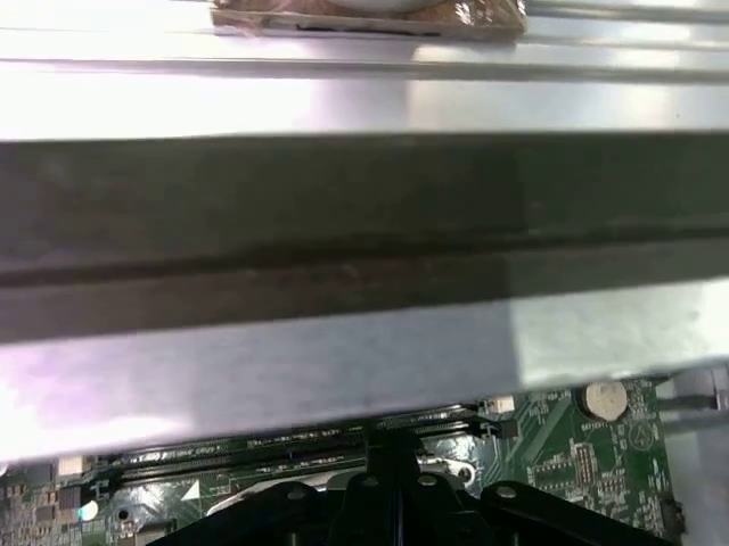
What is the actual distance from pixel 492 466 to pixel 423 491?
9.0cm

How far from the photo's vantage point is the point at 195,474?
162mm

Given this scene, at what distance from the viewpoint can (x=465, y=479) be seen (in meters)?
0.179

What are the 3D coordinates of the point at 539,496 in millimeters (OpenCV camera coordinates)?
(42, 51, 105)

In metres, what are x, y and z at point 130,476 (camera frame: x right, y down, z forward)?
(-0.081, 0.070, 0.157)

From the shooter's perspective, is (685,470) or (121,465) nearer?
(121,465)

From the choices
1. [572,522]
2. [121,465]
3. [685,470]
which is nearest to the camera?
[572,522]

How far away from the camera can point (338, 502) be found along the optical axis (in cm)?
11.0

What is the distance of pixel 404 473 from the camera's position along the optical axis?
0.386 ft

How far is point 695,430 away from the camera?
0.219 metres

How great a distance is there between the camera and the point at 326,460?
6.41 inches

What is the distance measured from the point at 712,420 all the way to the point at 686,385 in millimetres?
21

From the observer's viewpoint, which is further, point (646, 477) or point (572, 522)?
point (646, 477)

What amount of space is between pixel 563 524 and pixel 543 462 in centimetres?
10.1

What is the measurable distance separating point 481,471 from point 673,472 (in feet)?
0.349

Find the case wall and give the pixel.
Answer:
(366, 226)

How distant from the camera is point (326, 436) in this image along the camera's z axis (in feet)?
0.559

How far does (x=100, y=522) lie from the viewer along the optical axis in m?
0.155
